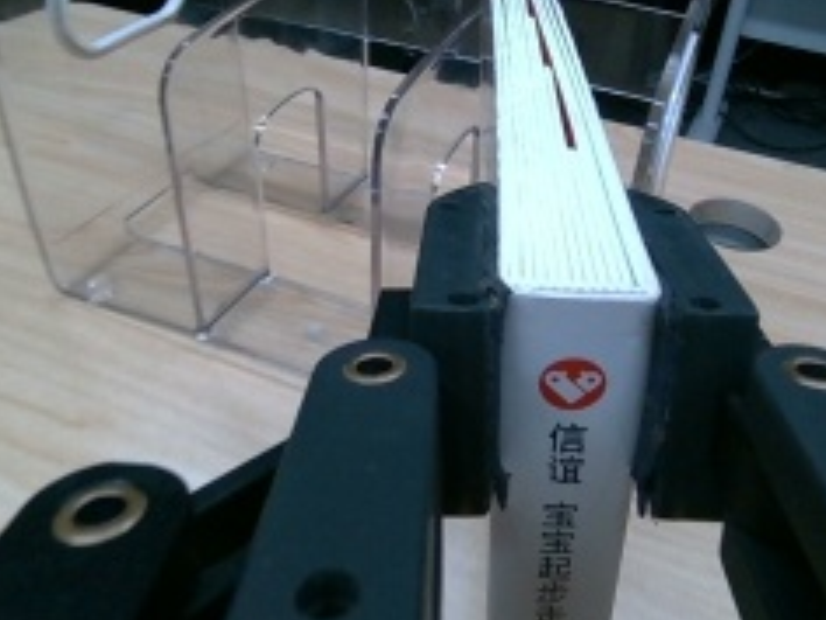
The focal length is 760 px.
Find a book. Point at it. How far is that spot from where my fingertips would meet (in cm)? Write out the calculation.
Where the fingertips would meet: pixel (549, 271), depth ≈ 11.2 cm
Book: pixel (575, 271), depth ≈ 8.0 cm
Forward = object depth - fingertip depth = 8.0 - 11.2 = -3.2 cm
Right of the fingertips ≈ 0.0 cm
Down from the fingertips ≈ -0.2 cm
Distance = √(forward² + right² + down²) = √((-3.2)² + 0.0² + (-0.2)²) = 3.2 cm
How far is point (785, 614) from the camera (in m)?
0.065
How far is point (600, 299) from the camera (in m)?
0.077
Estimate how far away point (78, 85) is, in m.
0.314
